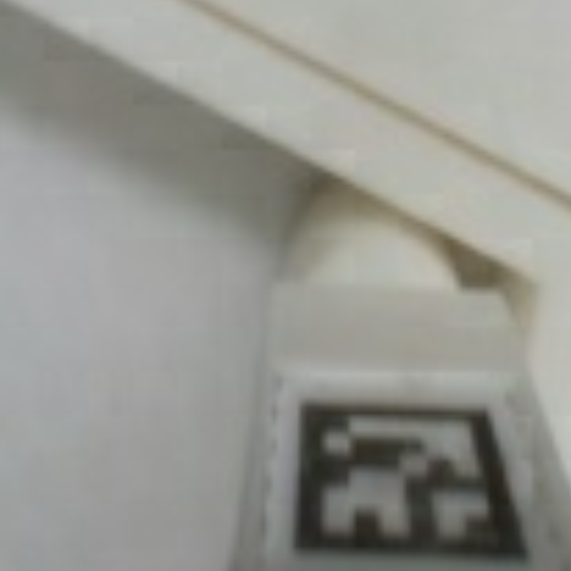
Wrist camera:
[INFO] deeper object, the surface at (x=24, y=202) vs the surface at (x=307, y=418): surface at (x=24, y=202)
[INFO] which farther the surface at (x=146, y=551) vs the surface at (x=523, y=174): surface at (x=146, y=551)
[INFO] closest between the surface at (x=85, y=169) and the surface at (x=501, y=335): surface at (x=501, y=335)
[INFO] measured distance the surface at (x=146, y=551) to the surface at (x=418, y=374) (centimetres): 7.9
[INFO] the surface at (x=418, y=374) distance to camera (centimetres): 9.5
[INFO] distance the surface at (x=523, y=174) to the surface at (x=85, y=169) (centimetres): 7.3
